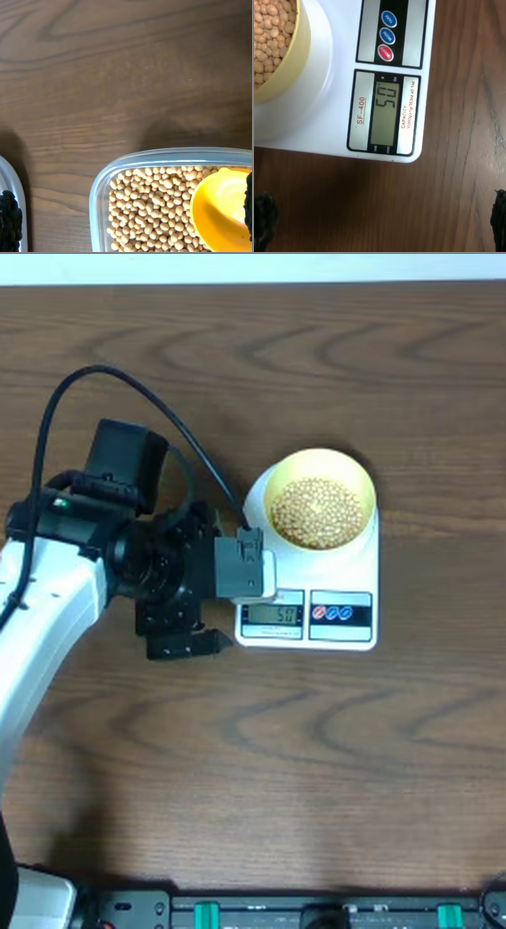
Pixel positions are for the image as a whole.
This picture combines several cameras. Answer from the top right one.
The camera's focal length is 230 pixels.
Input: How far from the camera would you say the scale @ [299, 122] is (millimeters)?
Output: 194 millimeters from the camera.
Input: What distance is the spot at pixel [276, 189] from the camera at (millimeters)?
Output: Somewhere near 221 millimeters.
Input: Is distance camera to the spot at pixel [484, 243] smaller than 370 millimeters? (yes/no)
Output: yes
